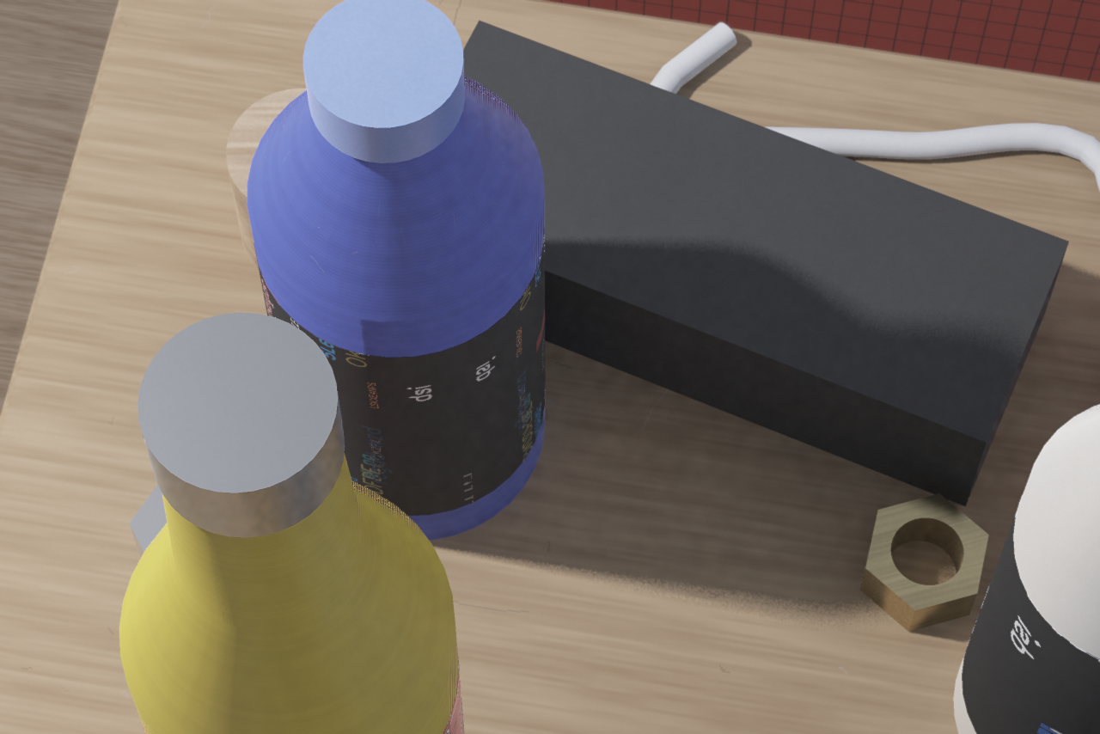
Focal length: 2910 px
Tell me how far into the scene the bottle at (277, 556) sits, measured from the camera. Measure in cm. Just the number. 45.5
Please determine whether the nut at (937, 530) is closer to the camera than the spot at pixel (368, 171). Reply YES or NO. NO
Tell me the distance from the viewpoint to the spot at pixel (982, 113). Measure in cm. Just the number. 72.8
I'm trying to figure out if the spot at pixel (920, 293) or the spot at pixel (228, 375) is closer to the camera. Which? spot at pixel (228, 375)
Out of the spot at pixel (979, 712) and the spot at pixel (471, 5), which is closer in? spot at pixel (979, 712)
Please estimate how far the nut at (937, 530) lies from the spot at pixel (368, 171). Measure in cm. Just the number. 18.4
